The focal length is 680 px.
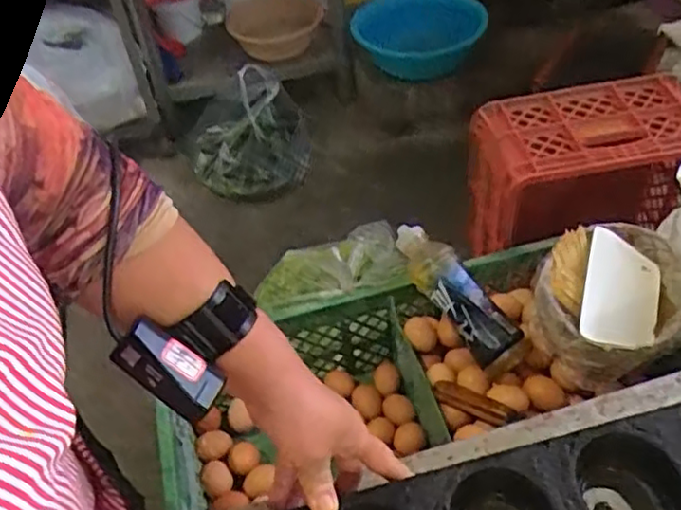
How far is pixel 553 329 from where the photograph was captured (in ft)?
2.61

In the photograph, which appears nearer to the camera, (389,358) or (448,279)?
(448,279)

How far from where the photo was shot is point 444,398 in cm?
84.8

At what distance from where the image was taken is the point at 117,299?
1.412 ft

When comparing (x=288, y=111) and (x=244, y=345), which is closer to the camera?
(x=244, y=345)

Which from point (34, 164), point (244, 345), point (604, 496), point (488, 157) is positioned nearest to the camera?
point (34, 164)

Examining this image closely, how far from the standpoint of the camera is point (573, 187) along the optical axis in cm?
128.8

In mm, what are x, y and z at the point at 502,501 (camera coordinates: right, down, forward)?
(121, 185, 510)

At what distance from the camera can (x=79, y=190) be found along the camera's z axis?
40.5 centimetres

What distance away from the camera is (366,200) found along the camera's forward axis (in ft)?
6.12

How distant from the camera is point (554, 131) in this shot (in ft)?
3.18

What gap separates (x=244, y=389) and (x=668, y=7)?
1.75m

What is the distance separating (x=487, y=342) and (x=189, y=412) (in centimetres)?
49.7

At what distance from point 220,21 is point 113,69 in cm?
41.7

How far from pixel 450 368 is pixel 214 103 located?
3.828 feet

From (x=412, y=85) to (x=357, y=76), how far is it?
0.18m

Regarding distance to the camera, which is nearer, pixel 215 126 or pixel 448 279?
pixel 448 279

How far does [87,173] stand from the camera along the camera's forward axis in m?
0.41

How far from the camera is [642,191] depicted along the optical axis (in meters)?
1.18

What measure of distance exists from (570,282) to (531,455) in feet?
1.16

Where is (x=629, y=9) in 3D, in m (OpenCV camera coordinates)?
(0.828, -0.705, 1.953)

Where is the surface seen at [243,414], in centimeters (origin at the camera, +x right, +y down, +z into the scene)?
(-13.7, 22.5, 95.9)

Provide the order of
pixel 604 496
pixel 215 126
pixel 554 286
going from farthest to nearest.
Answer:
pixel 215 126, pixel 554 286, pixel 604 496
